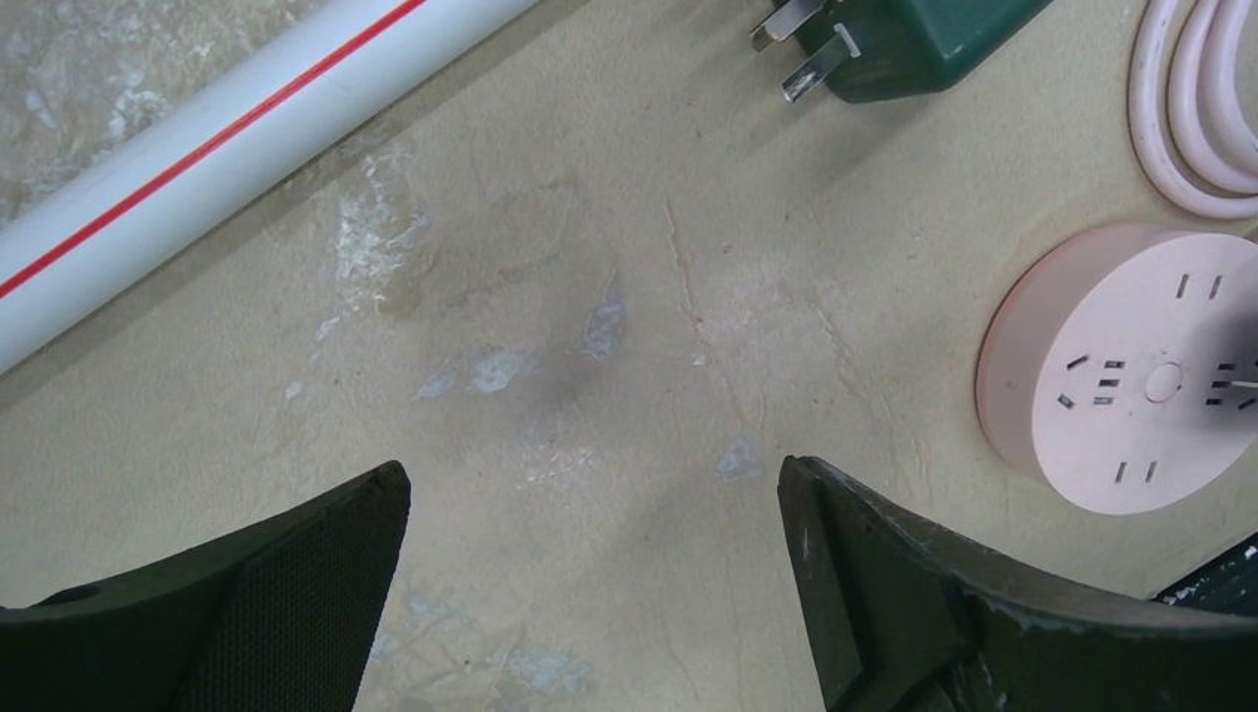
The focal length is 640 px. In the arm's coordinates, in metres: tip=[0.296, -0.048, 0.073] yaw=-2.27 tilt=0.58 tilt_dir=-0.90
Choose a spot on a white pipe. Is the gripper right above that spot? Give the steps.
White pipe: at (94, 238)
Going straight down, the gripper lands at: (587, 383)
Offset right in the picture ≈ -0.116 m
Offset up in the picture ≈ 0.050 m
Picture right, in the arm's axes = (cos(yaw), sin(yaw)) = (cos(-2.27), sin(-2.27)) = (-0.644, -0.765)
Picture up, in the arm's axes = (-sin(yaw), cos(yaw)) = (0.765, -0.644)
Move = offset right * picture right + offset up * picture up = -0.116 * (-0.644, -0.765) + 0.050 * (0.765, -0.644) = (0.113, 0.057) m
Target = tip + move = (0.296, -0.048) + (0.113, 0.057) = (0.409, 0.009) m
Length of the move = sqrt(0.113^2 + 0.057^2) = 0.127 m
Lined up (within 0.02 m)? 0.127 >= 0.02, so no
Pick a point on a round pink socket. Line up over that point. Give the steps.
Round pink socket: at (1120, 347)
Going straight down, the gripper lands at: (587, 383)
Offset right in the picture ≈ 0.172 m
Offset up in the picture ≈ 0.014 m
Picture right, in the arm's axes = (cos(yaw), sin(yaw)) = (cos(-2.27), sin(-2.27)) = (-0.644, -0.765)
Picture up, in the arm's axes = (-sin(yaw), cos(yaw)) = (0.765, -0.644)
Move = offset right * picture right + offset up * picture up = 0.172 * (-0.644, -0.765) + 0.014 * (0.765, -0.644) = (-0.100, -0.141) m
Target = tip + move = (0.296, -0.048) + (-0.100, -0.141) = (0.196, -0.189) m
Length of the move = sqrt((-0.100)^2 + (-0.141)^2) = 0.173 m
Lined up before moving (within 0.02 m)? 0.173 >= 0.02, so no
